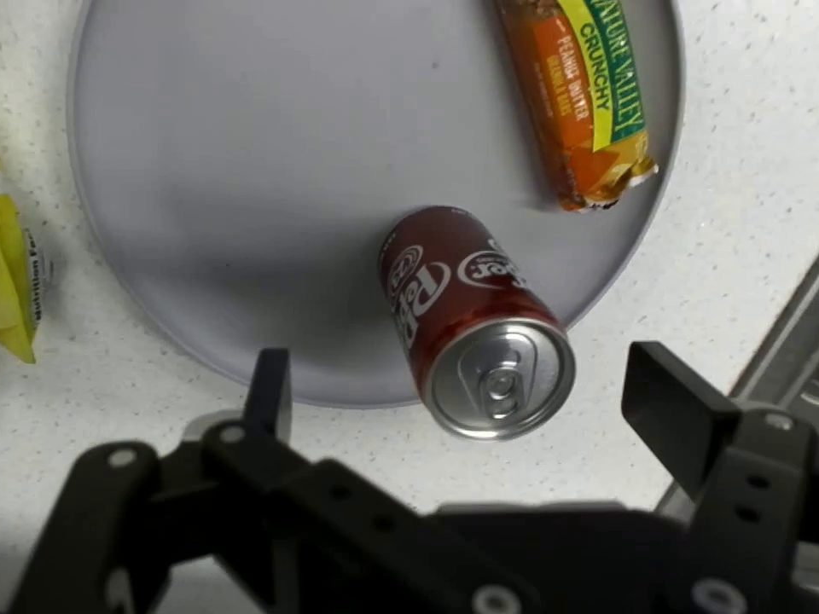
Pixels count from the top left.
Operator: Determine the distance from the can at 481,333 to the grey plate at 284,120. In meters, please. Leave out the unit.
Robot: 0.13
Operator: The can at 481,333 width, in meters? Leave out the unit.
Robot: 0.05
Operator: Ranking the can at 481,333 and the grey plate by distance from the camera, which comes out farther?
Robot: grey plate
